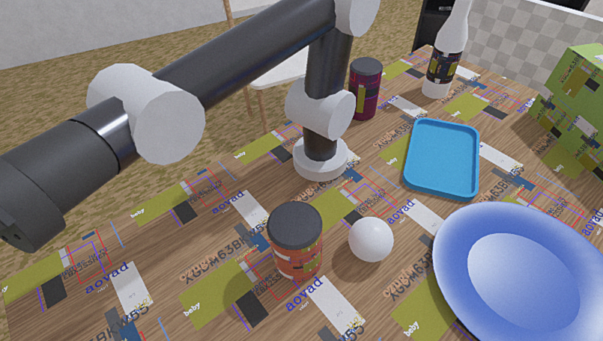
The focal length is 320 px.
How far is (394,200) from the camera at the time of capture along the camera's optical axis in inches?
22.01

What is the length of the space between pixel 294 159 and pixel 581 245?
471 mm

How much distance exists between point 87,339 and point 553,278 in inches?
26.02

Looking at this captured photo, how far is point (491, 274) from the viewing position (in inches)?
18.16

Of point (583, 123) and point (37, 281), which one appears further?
point (583, 123)

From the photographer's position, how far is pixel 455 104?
0.727 meters

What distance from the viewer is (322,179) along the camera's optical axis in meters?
0.584

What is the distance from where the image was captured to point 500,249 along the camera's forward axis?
1.593ft

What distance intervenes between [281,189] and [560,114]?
56.7 centimetres

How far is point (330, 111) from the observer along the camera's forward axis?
47.4 centimetres

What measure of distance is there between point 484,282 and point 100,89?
21.34 inches

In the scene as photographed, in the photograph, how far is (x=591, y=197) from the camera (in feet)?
1.787

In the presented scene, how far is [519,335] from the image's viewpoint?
1.323 feet

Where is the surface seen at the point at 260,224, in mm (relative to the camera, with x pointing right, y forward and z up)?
(-70, 540, -93)

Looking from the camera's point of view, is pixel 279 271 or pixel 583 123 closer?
pixel 279 271

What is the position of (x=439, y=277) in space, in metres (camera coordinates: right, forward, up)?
(0.197, 0.449, -0.154)

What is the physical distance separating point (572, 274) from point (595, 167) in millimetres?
237

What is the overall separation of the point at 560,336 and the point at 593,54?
48.9 centimetres

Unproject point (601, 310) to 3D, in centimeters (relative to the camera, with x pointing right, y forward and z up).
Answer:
(39.8, 41.6, -18.7)

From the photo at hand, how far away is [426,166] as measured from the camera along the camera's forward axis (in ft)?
1.981
